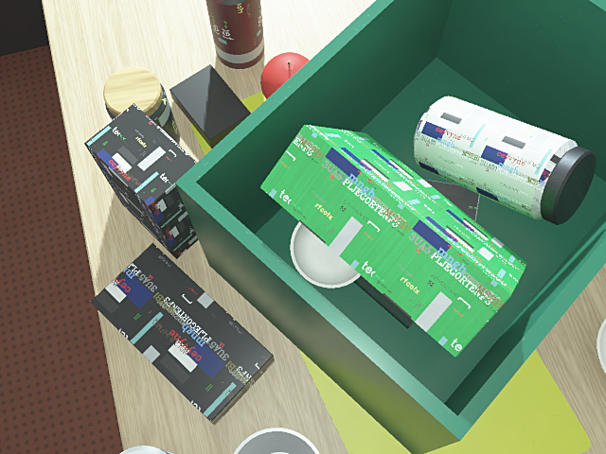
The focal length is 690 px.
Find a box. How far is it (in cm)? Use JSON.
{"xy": [396, 232], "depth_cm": 51.1}
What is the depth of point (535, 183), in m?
0.59
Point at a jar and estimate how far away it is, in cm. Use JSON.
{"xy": [504, 159], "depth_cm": 60.6}
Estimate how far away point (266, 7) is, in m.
0.91
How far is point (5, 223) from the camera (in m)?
1.80
